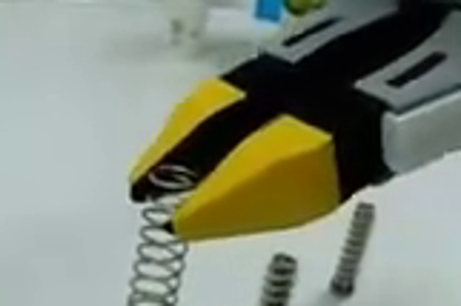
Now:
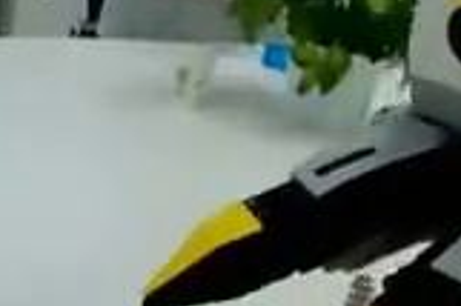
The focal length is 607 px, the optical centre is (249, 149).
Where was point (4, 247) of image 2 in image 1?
[6, 193]
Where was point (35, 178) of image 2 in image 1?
[35, 128]
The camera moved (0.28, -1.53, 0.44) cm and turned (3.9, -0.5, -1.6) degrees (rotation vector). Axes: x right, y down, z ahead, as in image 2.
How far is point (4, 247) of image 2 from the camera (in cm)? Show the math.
In image 1: (6, 193)
Lens distortion: too large to triangulate
Estimated depth ≈ 39.9 cm
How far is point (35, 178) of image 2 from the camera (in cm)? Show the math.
In image 1: (35, 128)
Lens distortion: too large to triangulate
Estimated depth ≈ 52.9 cm
